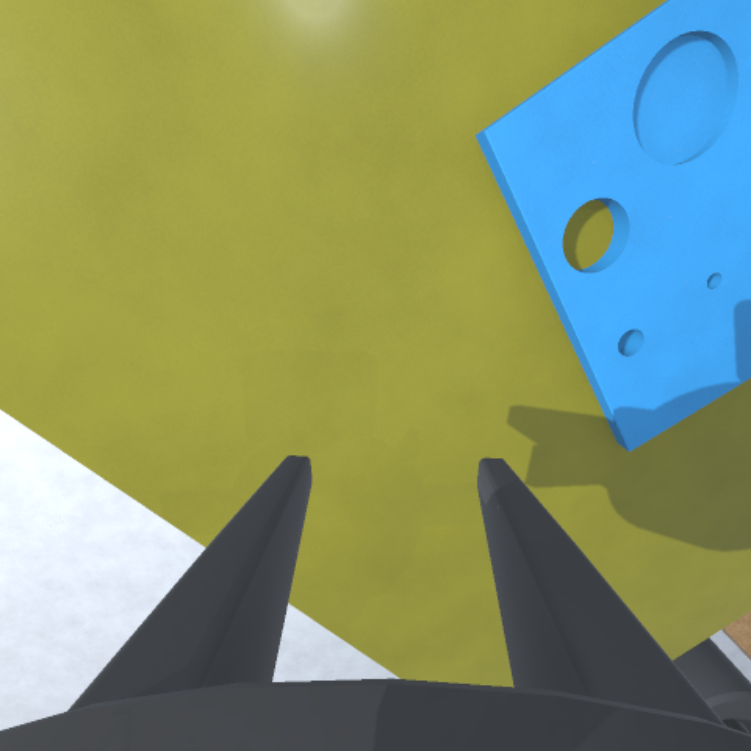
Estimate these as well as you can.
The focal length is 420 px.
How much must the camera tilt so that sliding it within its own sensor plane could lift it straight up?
67°
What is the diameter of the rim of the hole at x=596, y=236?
2.5 centimetres
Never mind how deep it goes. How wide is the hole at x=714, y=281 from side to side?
0.6 centimetres
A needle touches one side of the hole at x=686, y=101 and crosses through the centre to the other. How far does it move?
3.6 centimetres
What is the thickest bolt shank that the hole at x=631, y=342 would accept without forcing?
1.1 centimetres
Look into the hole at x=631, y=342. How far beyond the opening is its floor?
0.7 centimetres
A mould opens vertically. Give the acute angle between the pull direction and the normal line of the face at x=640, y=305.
0°
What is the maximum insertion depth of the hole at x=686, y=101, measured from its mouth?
0.4 centimetres
